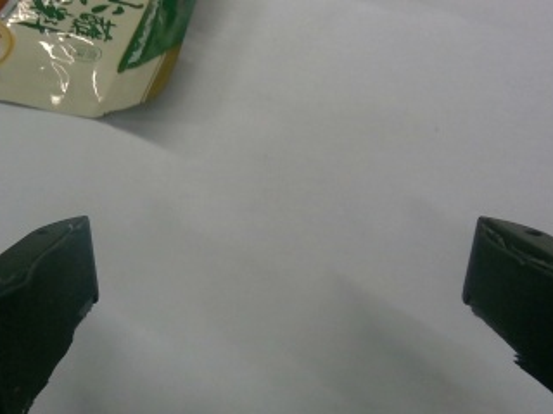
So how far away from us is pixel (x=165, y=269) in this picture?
I'd say 13.9 cm.
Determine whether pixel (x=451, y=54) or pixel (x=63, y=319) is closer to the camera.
The closer one is pixel (x=63, y=319).
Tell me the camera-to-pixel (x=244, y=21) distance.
Roughly 19.8 cm.
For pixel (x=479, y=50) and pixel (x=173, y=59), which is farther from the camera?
Pixel (x=479, y=50) is further.
